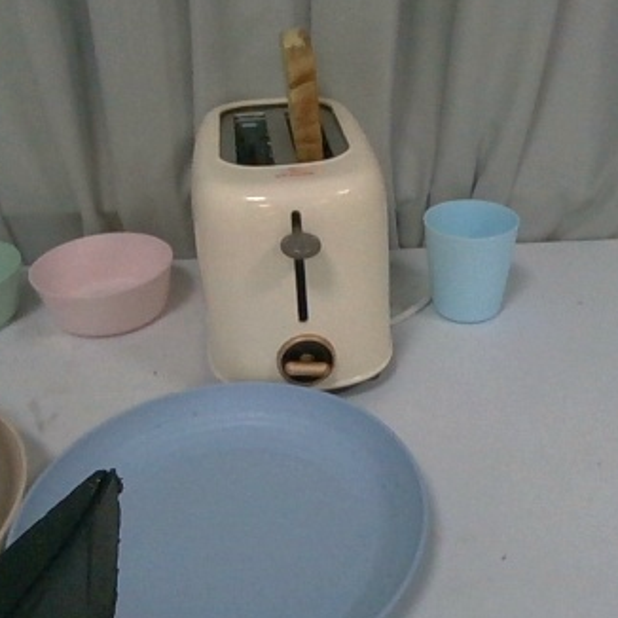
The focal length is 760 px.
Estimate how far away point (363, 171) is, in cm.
49.4
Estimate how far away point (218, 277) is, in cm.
50.3
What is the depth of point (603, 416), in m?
0.527
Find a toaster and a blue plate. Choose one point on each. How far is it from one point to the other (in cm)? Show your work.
Toaster: pixel (290, 230), depth ≈ 47.5 cm
Blue plate: pixel (273, 505), depth ≈ 45.1 cm
Offset in the image plane ≈ 16.7 cm
Depth offset = 47.5 − 45.1 = 2.4 cm
Distance = √(offset in the image plane² + depth offset²) = √(16.7² + 2.4²) = 16.9 cm
